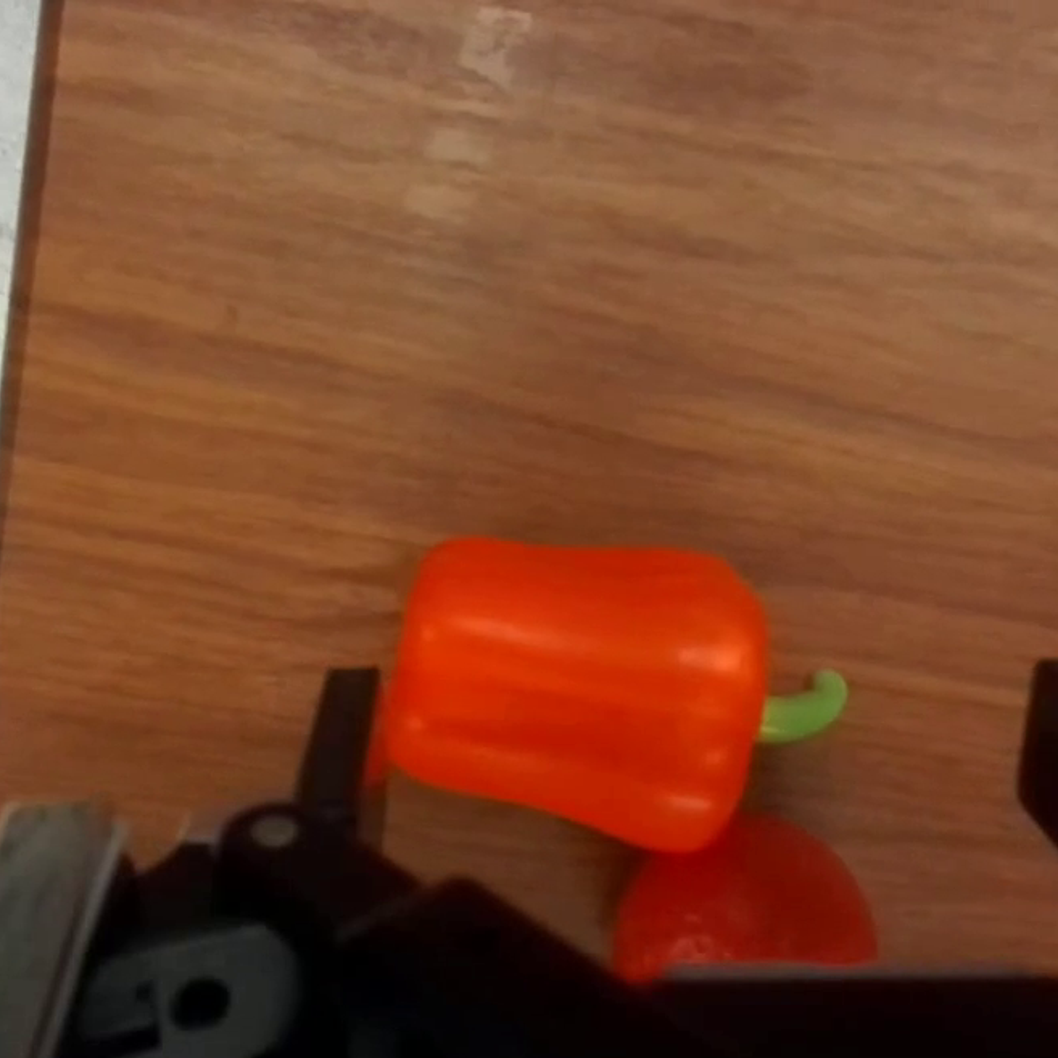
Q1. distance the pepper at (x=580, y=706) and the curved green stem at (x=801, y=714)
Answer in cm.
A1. ~3.7 centimeters

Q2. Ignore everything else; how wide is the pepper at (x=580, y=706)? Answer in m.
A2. ~0.043 meters

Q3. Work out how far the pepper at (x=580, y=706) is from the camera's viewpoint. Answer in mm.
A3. ~174 millimeters

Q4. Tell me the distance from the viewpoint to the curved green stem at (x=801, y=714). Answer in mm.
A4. ~185 millimeters

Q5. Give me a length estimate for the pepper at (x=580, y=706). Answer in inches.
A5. ~2.5 inches

